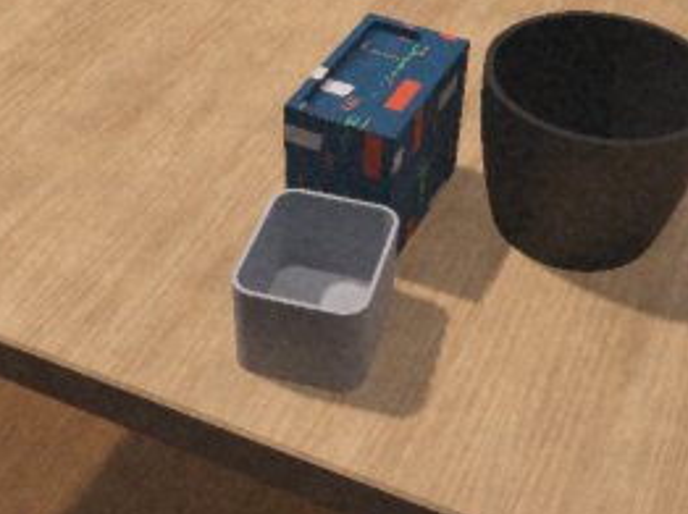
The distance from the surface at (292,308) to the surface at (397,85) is 11.5 cm.
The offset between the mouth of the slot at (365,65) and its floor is 0.5 cm.
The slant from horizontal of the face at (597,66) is 84°.
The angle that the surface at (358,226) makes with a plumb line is 0°.
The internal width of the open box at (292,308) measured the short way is 5.1 cm.
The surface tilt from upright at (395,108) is 89°.
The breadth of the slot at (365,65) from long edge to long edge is 2.6 cm.
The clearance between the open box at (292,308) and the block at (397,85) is 0.7 cm.
